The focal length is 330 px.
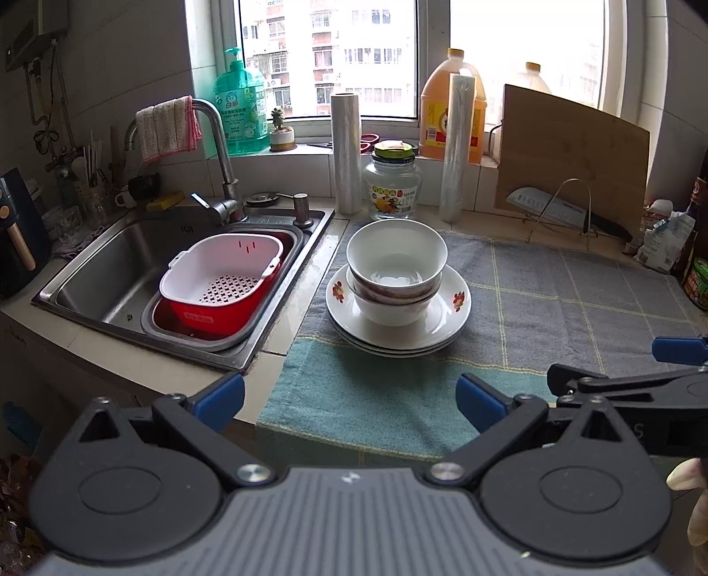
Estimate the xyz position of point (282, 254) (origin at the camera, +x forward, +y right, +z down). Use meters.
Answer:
(0.587, -0.123, -0.079)

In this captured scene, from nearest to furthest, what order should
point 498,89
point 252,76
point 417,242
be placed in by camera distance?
point 417,242, point 498,89, point 252,76

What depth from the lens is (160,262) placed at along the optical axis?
813 millimetres

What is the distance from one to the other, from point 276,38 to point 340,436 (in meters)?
0.882

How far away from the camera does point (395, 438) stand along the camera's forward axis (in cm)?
30.5

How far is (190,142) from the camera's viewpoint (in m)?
0.530

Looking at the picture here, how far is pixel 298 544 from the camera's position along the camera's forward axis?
1.50 inches

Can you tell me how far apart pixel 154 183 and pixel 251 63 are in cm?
41.9

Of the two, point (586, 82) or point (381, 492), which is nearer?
point (381, 492)

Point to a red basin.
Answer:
(208, 317)

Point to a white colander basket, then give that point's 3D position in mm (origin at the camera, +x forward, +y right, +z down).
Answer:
(221, 275), at (624, -257, -46)

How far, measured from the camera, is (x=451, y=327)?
0.370 m

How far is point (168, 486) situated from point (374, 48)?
0.857 meters

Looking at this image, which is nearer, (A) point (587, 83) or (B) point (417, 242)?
(B) point (417, 242)

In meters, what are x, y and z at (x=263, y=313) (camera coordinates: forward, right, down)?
(0.456, -0.124, 0.021)

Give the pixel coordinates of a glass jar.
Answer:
(392, 191)

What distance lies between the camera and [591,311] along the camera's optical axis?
426 mm

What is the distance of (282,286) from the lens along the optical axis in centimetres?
48.2

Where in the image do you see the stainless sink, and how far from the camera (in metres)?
(106, 275), 0.693 metres

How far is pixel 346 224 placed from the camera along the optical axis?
63.7 cm

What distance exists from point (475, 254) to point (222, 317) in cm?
42.6
